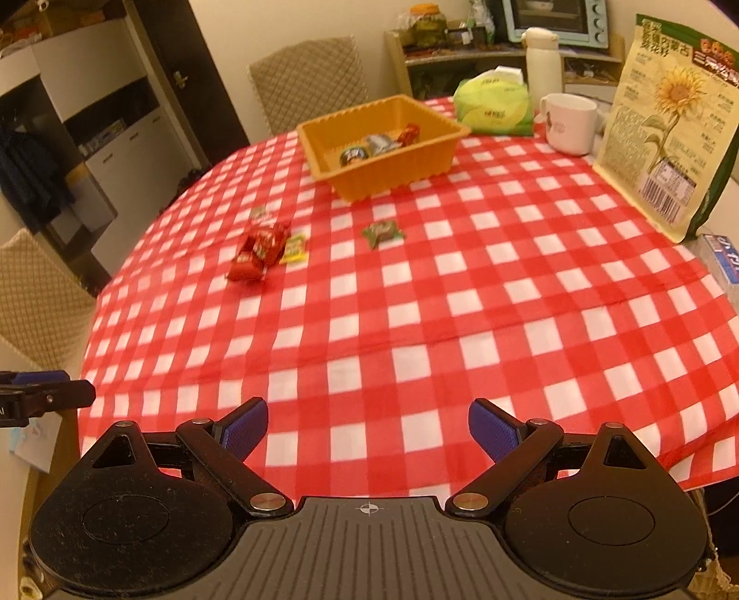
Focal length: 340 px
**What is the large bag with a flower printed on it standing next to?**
It is next to a white mug.

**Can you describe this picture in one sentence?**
A robot's gripper reaches over a table with a checked cloth, where small wrapped items lie near a yellow-orange bin, with a chair and shelves behind.

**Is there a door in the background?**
Yes, a dark one.

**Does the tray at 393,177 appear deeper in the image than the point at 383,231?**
Yes

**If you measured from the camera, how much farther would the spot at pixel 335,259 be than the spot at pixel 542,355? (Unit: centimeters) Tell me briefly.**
I'd say 13.4 centimeters.

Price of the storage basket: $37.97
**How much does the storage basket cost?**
$37.97

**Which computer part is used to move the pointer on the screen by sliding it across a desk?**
A mouse

